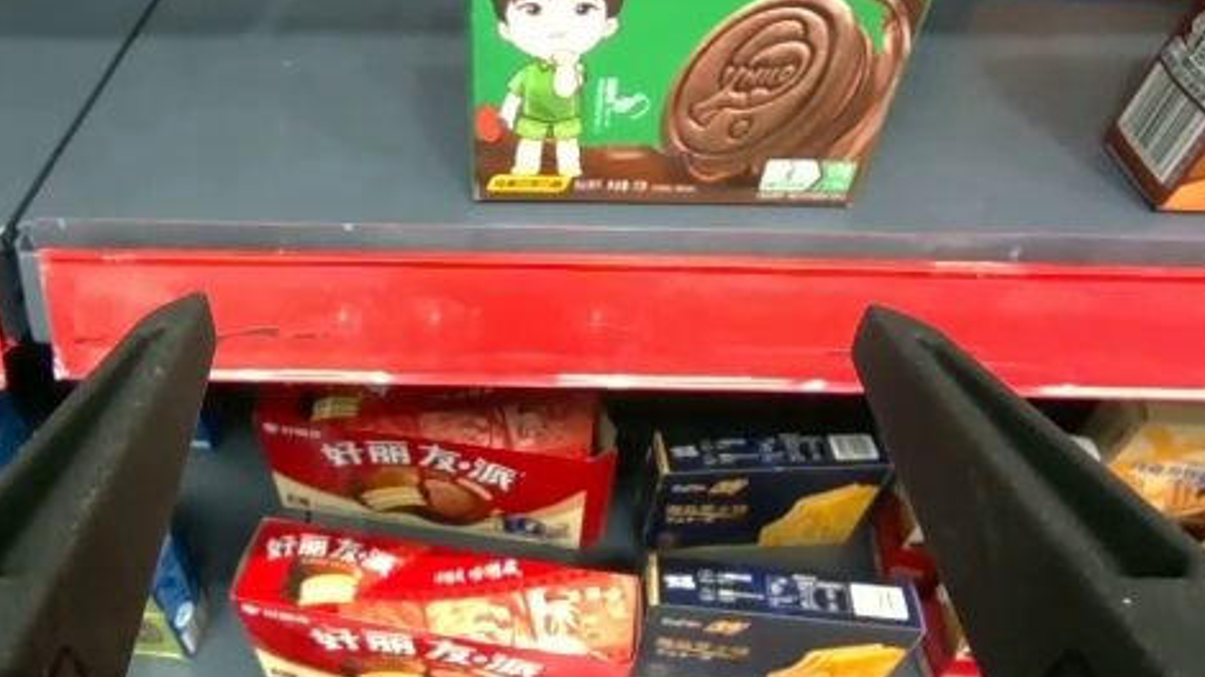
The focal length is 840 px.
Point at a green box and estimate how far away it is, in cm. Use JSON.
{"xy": [693, 6], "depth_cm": 20.2}
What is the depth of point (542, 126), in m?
0.228
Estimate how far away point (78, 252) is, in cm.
25.7
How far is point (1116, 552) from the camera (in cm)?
8.2
